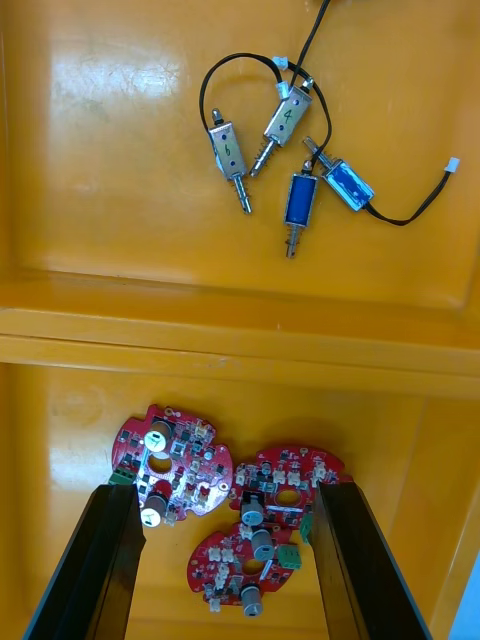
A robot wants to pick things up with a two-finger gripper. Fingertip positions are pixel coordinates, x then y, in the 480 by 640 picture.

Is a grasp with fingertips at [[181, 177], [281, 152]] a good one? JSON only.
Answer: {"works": false, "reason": "blocked"}

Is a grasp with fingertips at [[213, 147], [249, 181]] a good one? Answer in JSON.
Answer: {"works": false, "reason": "too_narrow"}

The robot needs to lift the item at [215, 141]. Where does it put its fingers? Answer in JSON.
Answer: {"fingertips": [[206, 182], [262, 161]]}

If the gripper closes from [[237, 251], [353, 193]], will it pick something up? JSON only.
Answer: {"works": false, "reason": "finger_hits_object"}

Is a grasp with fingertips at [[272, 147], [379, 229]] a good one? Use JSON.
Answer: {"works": false, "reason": "blocked"}

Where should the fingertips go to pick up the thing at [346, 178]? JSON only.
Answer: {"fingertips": [[263, 227], [380, 164]]}

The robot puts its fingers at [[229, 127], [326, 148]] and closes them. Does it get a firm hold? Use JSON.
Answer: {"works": false, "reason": "blocked"}

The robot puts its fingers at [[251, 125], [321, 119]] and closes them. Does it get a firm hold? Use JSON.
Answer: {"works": true}

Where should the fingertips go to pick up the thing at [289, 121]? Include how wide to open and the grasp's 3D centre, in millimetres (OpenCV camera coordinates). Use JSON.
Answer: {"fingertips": [[248, 117], [322, 130]], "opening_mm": 44, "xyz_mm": [32, -110, 230]}

